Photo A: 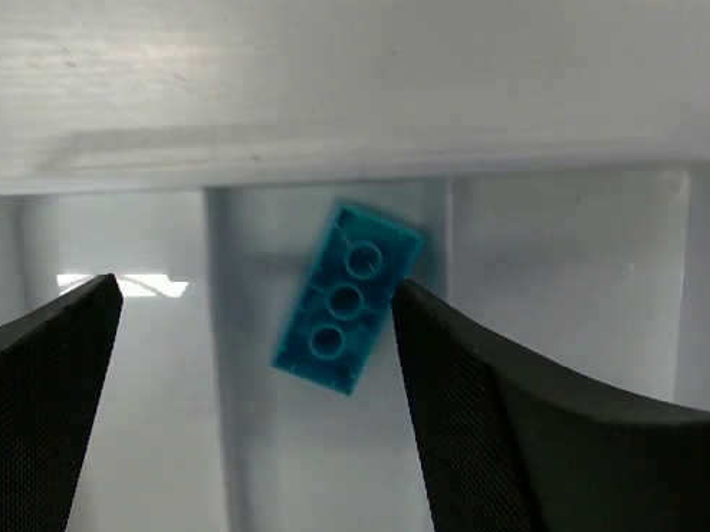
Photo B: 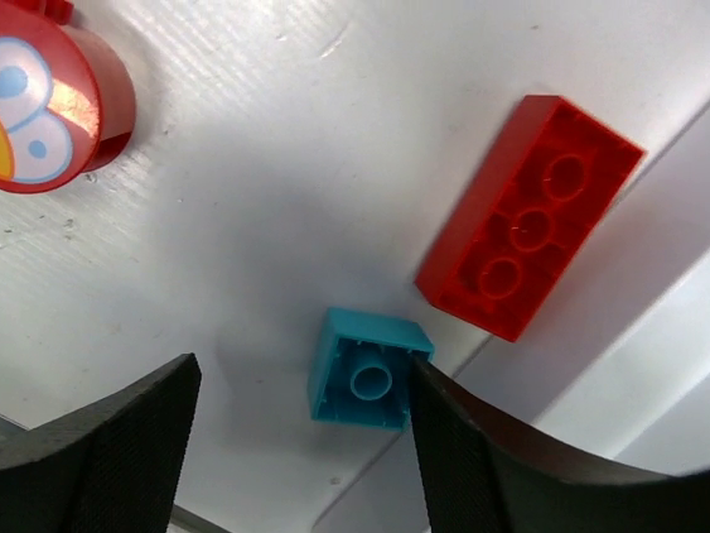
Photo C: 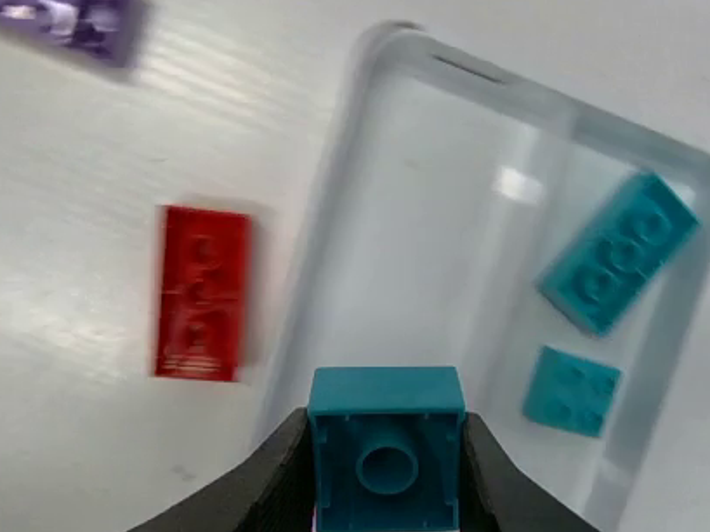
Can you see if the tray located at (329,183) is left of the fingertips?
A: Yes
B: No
A
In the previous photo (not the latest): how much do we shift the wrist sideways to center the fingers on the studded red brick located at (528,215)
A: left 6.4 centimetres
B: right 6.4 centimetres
B
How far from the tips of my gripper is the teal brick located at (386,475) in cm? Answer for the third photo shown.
1.3 centimetres
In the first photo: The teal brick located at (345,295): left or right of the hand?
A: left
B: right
B
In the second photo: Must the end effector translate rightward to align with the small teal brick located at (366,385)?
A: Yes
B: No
A
